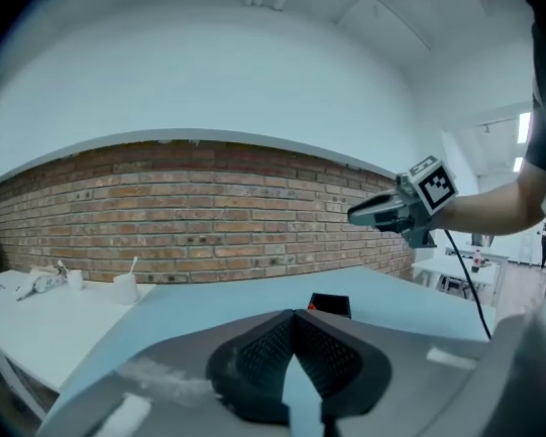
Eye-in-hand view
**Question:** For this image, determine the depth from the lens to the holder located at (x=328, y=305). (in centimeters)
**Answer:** 30.7 cm, roughly.

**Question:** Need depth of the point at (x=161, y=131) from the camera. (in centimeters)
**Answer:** 51.6 cm or so.

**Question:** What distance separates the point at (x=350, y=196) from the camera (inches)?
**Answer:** 34.5 in or so.

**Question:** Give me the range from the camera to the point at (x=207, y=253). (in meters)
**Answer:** 0.661 m, roughly.

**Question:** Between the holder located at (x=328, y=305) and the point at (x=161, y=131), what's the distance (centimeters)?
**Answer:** Around 83.6 cm.

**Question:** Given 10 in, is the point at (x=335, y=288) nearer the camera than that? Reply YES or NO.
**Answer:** NO.

